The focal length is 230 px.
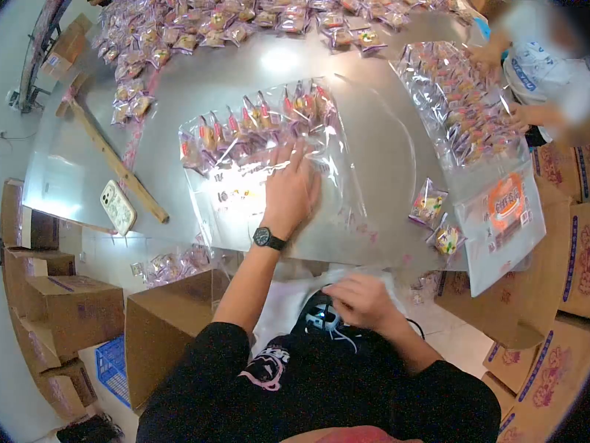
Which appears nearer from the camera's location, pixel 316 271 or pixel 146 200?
pixel 146 200

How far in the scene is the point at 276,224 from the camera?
378 millimetres

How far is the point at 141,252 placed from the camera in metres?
1.126

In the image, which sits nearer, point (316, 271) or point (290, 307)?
point (290, 307)

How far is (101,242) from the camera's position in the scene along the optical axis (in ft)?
3.802

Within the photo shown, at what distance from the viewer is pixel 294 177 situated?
380 millimetres

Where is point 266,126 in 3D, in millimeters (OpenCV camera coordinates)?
(-53, -179, 401)

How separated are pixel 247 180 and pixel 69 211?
1.806 m

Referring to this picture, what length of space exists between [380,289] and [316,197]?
0.692ft

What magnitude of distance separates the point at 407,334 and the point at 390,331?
36 mm

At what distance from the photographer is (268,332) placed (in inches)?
18.72

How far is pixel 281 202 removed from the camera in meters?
0.379

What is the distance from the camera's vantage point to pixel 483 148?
36.0cm

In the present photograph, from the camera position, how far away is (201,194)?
1.526 ft

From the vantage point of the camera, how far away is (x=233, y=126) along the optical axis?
401 millimetres

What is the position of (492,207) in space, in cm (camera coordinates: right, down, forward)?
(48.5, -3.3, 39.4)

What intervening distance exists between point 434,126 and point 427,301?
89.5 centimetres

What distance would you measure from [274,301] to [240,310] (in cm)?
16.5

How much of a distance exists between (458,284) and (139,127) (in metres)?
1.353

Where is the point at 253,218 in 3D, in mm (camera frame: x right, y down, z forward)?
(-85, -5, 455)
